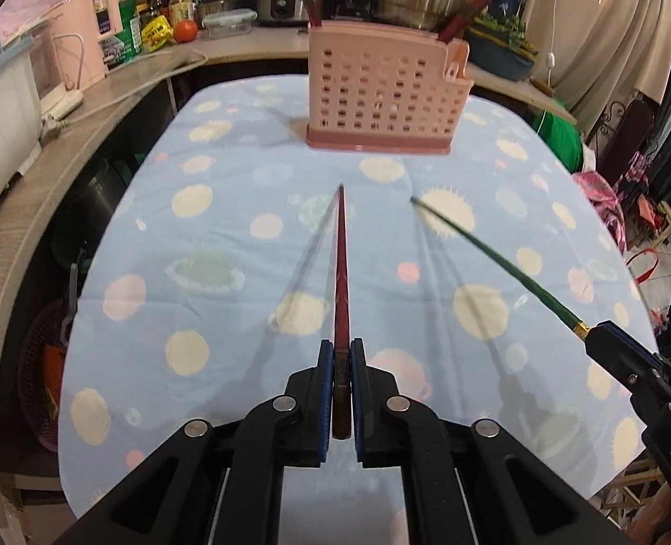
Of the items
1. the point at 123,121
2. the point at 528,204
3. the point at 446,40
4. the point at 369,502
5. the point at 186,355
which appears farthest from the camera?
the point at 123,121

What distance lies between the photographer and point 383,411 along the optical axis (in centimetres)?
7.4

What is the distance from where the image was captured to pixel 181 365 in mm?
176

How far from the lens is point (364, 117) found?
28.4cm

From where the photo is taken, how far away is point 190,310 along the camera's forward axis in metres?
0.20

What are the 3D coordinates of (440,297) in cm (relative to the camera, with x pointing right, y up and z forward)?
(8.4, -2.0, 22.1)

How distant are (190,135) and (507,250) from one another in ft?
1.35

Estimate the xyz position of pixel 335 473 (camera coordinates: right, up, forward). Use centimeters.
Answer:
(0.0, -12.5, 14.9)

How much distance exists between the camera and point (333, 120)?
0.944 ft

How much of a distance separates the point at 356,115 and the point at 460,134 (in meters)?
0.18

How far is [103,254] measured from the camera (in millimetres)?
218

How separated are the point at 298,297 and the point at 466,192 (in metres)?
0.22

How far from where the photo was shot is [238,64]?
18.68 inches

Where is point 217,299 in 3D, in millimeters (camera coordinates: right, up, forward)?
(-90, -20, 206)

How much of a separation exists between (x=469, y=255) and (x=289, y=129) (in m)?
0.26

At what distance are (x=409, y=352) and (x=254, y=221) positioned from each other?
170 millimetres

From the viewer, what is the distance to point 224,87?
0.42 meters

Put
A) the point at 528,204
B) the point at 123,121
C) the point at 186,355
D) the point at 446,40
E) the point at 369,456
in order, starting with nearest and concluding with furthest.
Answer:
1. the point at 369,456
2. the point at 186,355
3. the point at 446,40
4. the point at 528,204
5. the point at 123,121

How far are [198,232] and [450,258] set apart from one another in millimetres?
226

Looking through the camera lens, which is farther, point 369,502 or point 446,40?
point 446,40

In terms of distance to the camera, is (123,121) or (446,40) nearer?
(446,40)

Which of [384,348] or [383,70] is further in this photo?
[383,70]

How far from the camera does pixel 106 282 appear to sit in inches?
7.99
